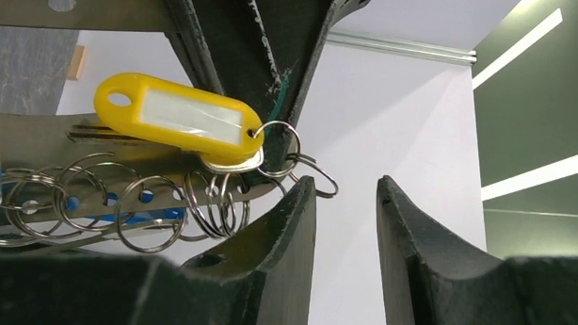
[request] What's the camera depth reading for the yellow tag located at [192, 120], in mm?
[reply] 118
[request] Please, the length of the yellow tag located at [192, 120], in mm?
[reply] 48
[request] Ignore everything else; how wide is the yellow tag located at [192, 120], in mm?
[reply] 17
